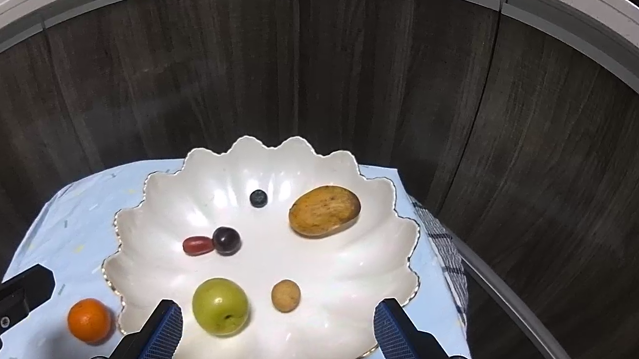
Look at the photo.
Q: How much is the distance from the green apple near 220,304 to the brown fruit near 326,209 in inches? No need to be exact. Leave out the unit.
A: 6
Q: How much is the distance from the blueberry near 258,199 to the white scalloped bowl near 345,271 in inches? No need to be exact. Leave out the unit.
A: 5
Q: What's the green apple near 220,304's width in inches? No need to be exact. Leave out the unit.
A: 2
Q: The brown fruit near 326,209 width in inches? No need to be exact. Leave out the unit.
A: 2
